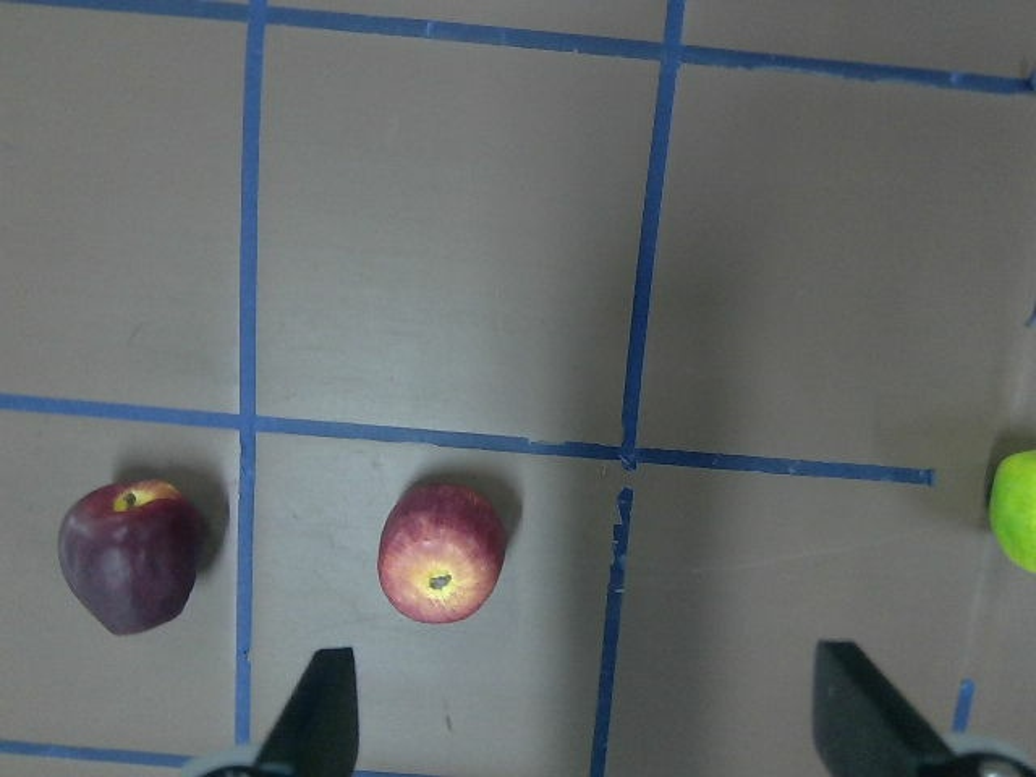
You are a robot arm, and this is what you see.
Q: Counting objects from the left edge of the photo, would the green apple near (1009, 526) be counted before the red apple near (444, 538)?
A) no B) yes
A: A
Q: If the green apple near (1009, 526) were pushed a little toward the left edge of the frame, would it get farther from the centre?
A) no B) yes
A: A
